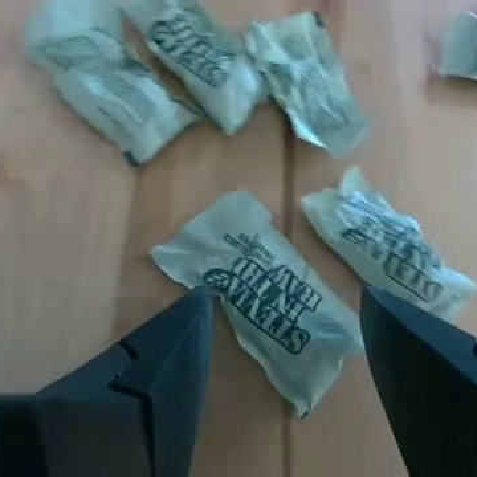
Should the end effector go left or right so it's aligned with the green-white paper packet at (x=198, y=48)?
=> Left
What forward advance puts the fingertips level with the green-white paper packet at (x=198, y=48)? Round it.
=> 0.05 m
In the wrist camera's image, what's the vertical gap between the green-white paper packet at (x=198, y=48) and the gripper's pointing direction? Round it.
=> Up 0.06 m
